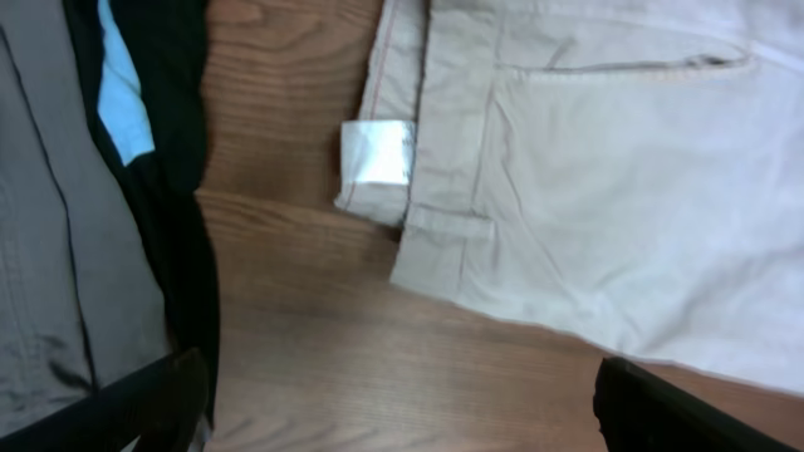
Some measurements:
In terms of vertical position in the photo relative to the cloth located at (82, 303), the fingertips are further down.
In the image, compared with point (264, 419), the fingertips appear higher.
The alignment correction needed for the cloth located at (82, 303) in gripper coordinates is 20.0cm to the left and 8.1cm down.
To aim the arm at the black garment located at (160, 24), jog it 13.5cm to the left and 7.5cm up.
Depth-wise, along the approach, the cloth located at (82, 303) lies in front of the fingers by 13.4cm.
